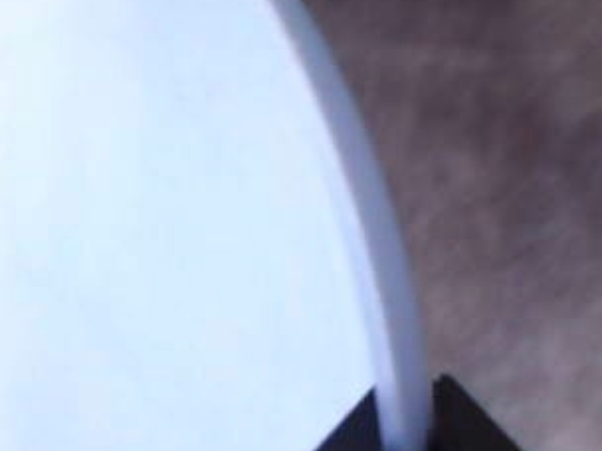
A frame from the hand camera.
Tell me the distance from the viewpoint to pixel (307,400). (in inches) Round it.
5 in
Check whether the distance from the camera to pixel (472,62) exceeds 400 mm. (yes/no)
no
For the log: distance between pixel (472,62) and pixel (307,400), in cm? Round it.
10 cm
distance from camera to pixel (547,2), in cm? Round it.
20 cm
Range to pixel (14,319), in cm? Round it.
21 cm
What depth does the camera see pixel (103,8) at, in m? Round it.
0.16 m
